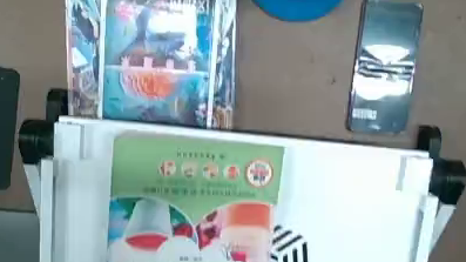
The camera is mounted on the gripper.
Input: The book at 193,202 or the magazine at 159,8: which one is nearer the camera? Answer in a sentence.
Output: Of the book at 193,202 and the magazine at 159,8, the one in front from the camera's view is the book.
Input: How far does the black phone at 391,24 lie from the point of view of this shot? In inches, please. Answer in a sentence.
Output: Relative to the camera, the black phone at 391,24 sits at a depth of 22.2 in.
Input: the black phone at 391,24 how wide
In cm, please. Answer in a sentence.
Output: The estimated width of the black phone at 391,24 is 7.5 cm.
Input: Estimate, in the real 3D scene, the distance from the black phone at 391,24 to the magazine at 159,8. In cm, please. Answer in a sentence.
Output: The vector from the black phone at 391,24 to the magazine at 159,8 has a length of 28.7 cm.
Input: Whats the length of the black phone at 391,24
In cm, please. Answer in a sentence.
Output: Measured along its longest side, the black phone at 391,24 is about 16.4 cm.
